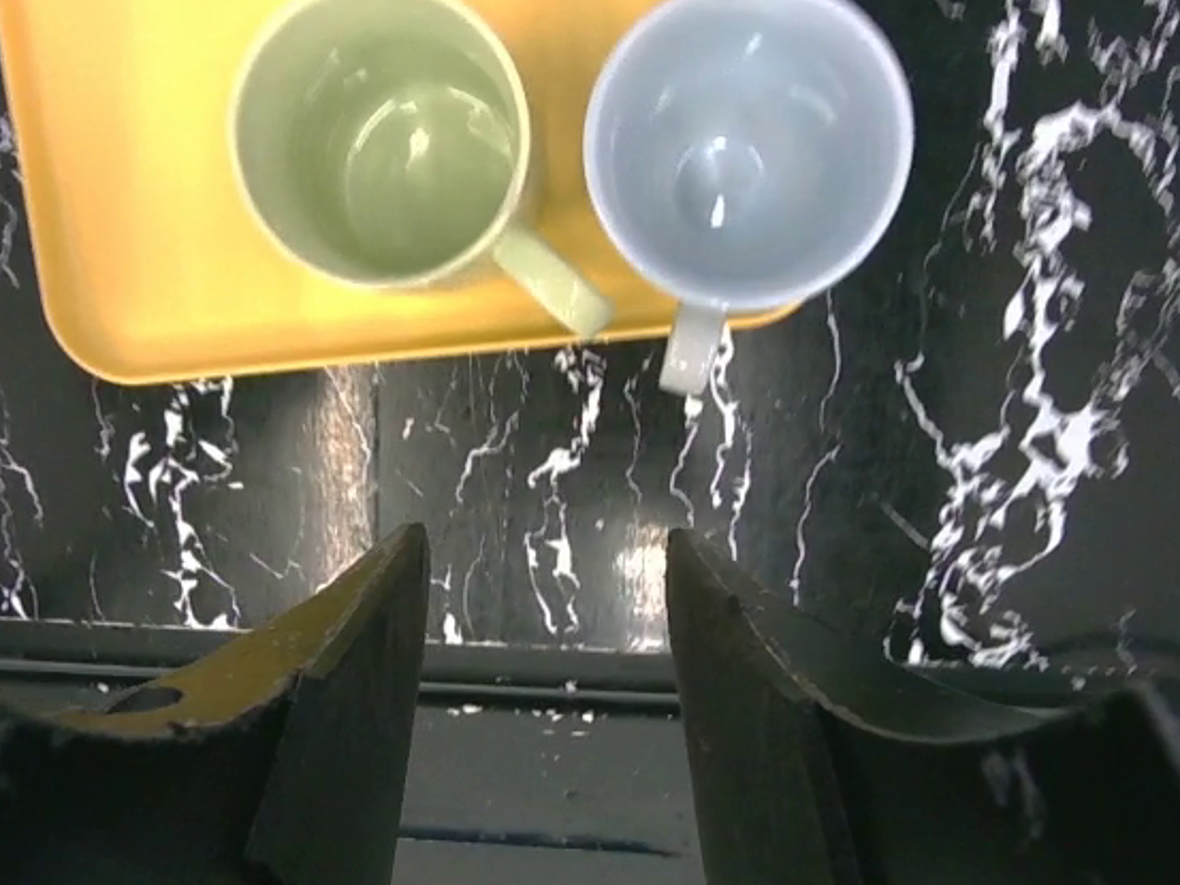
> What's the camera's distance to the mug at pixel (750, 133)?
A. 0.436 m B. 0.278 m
B
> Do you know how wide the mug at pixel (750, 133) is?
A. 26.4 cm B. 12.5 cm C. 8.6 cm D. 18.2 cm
C
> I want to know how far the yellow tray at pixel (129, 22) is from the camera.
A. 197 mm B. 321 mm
B
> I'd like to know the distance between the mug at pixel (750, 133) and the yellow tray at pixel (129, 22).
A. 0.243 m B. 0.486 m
A
